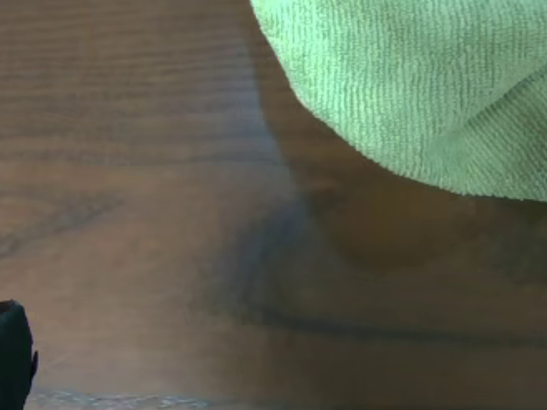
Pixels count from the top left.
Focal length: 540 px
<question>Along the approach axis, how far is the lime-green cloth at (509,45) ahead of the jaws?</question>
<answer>75 mm</answer>
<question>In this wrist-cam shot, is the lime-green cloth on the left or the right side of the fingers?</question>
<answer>right</answer>
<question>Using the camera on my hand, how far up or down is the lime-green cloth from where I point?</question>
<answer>up by 34 mm</answer>
